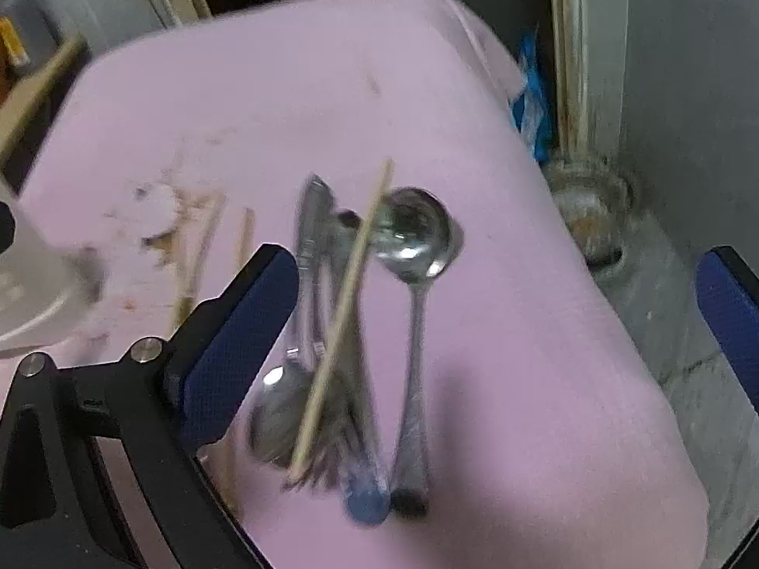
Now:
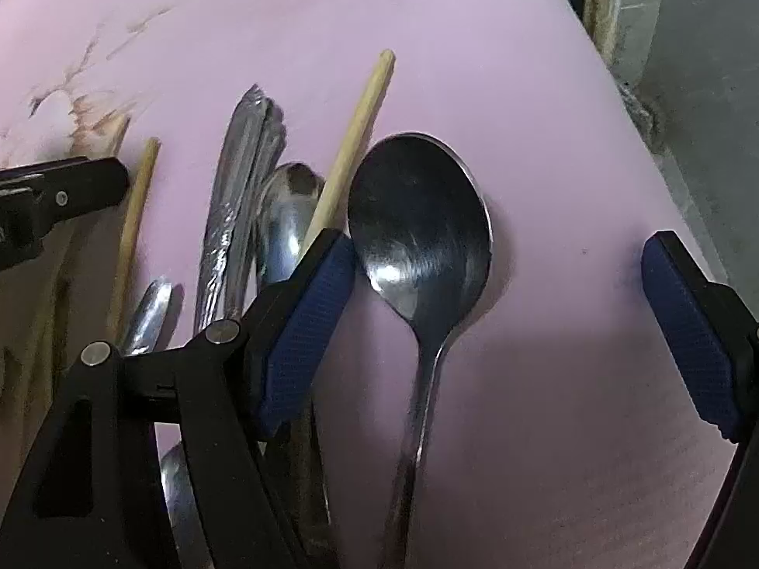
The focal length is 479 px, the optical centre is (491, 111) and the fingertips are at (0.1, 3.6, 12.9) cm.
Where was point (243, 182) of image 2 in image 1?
[314, 225]
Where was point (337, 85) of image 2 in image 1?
[360, 174]
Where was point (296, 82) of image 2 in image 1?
[336, 172]
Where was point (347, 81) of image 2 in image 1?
[365, 172]
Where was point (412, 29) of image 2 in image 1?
[405, 142]
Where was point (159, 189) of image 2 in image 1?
[251, 236]
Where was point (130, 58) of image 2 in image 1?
[214, 161]
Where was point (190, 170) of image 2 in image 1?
[272, 223]
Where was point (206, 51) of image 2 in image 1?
[271, 155]
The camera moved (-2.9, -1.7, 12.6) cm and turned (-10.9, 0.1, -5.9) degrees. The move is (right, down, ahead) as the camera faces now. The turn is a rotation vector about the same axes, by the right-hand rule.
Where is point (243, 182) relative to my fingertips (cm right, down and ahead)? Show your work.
Same point in image 1: (314, 225)
Lens distortion: noticeable, but triangulation still works here
Corrected for the turn = (314, 225) rotated by (10.9, -0.1, 5.9) degrees = (311, 114)
Parallax in x = 311 - 243 = 68 px
Pixels from centre = 311 - 491 = -180 px
Depth = (focal length × move right - pixels from centre × move ahead) / parallax = (479 × (-2.9) - (-180) × 12.6) / 68 = (-1389.1 - (-2268)) / 68 = 878.9 / 68 = 12.9 cm
Right of the camera ≈ -7.5 cm
Down from the camera ≈ 2.1 cm
Offset = (right, down, depth) - fingertips = (-7.5, 2.1, 12.9) - (0.1, 3.6, 12.9) = (-7.6, -1.5, 0.0) cm
Is that point where the fingertips would close? no
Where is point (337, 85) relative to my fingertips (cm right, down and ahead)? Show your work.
Same point in image 1: (360, 174)
Lens distortion: too large to triangulate
Estimated depth ≈ 16.2 cm
Right of the camera ≈ -5.4 cm
Down from the camera ≈ -0.9 cm
Offset = (right, down, depth) - fingertips = (-5.4, -0.9, 16.2) - (0.1, 3.6, 12.9) = (-5.5, -4.5, 3.3) cm
Is that point where the fingertips would close? no
